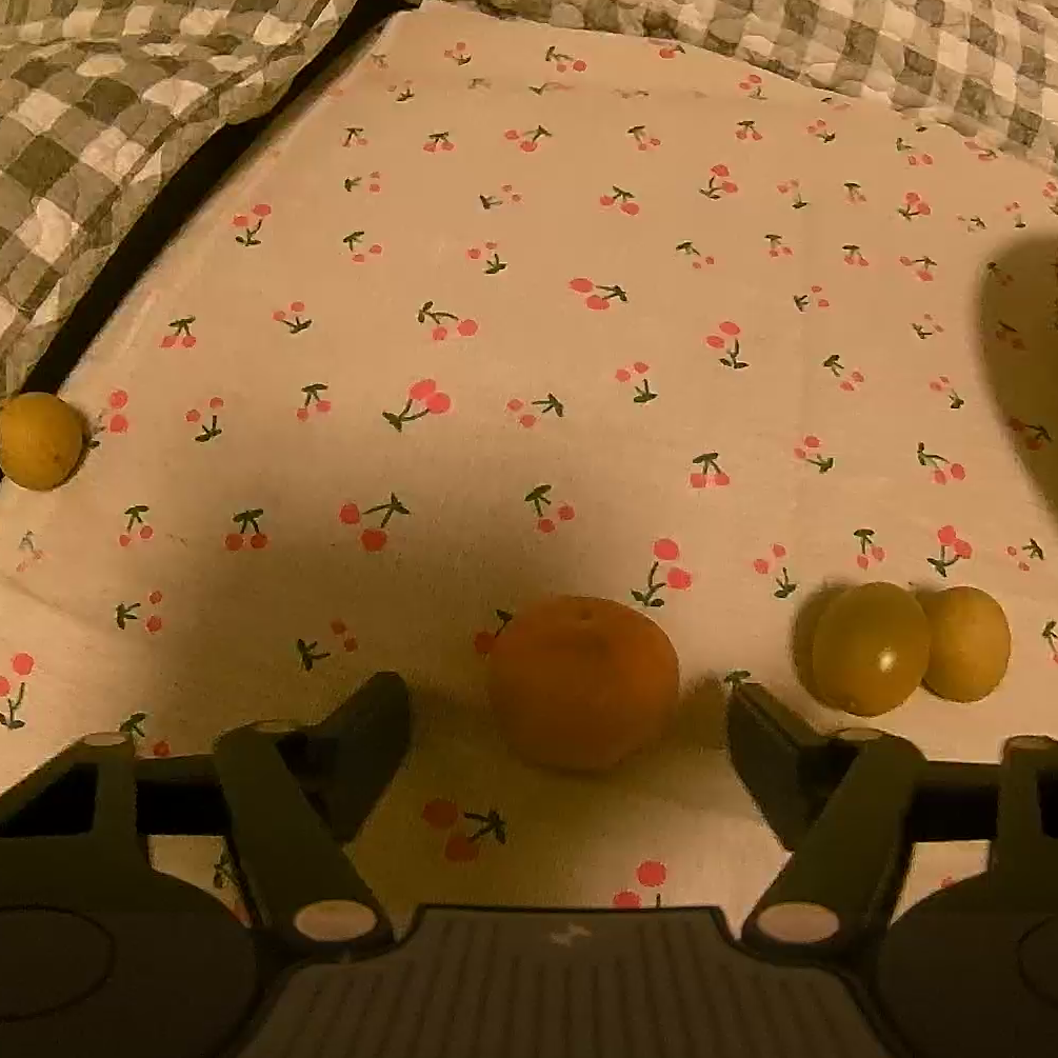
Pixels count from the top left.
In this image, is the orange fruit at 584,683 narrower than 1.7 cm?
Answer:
nope
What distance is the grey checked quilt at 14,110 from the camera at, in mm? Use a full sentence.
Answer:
From the lens, the grey checked quilt at 14,110 is about 171 mm away.
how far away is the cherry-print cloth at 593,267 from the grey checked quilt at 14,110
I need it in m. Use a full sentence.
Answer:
The distance separating the grey checked quilt at 14,110 and the cherry-print cloth at 593,267 is roughly 0.194 m.
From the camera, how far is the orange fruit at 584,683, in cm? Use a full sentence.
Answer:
The orange fruit at 584,683 sits 14.6 cm from the camera.
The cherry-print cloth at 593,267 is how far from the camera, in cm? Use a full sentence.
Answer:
The cherry-print cloth at 593,267 appears at a camera distance of 23.7 cm.
